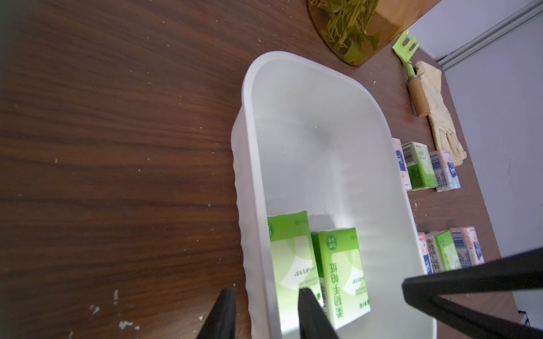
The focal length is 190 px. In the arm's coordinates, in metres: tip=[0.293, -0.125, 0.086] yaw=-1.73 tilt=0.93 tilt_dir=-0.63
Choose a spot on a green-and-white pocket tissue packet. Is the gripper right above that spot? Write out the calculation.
Green-and-white pocket tissue packet: at (336, 247)
Spot straight below the gripper: (264, 289)
Offset right in the image ≈ 0.092 m
Offset up in the image ≈ 0.021 m
Image right, in the arm's axes = (cos(yaw), sin(yaw)) = (cos(-1.73), sin(-1.73)) = (-0.159, -0.987)
Image up, in the arm's axes = (-sin(yaw), cos(yaw)) = (0.987, -0.159)
Move = offset right · image right + offset up · image up = 0.092 · (-0.159, -0.987) + 0.021 · (0.987, -0.159) = (0.006, -0.094) m
Target = tip + move = (0.293, -0.125) + (0.006, -0.094) = (0.299, -0.219) m
Length of the move = √(0.006² + (-0.094)²) = 0.094 m
Lined up (within 0.02 m)? 0.094 ≥ 0.02, so no
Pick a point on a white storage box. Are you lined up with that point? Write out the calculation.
White storage box: at (315, 160)
Spot straight below the gripper: (264, 289)
Offset right in the image ≈ 0.096 m
Offset up in the image ≈ 0.114 m
Image right, in the arm's axes = (cos(yaw), sin(yaw)) = (cos(-1.73), sin(-1.73)) = (-0.159, -0.987)
Image up, in the arm's axes = (-sin(yaw), cos(yaw)) = (0.987, -0.159)
Move = offset right · image right + offset up · image up = 0.096 · (-0.159, -0.987) + 0.114 · (0.987, -0.159) = (0.097, -0.113) m
Target = tip + move = (0.293, -0.125) + (0.097, -0.113) = (0.390, -0.238) m
Length of the move = √(0.097² + (-0.113)²) = 0.149 m
Lined up (within 0.02 m)? 0.149 ≥ 0.02, so no
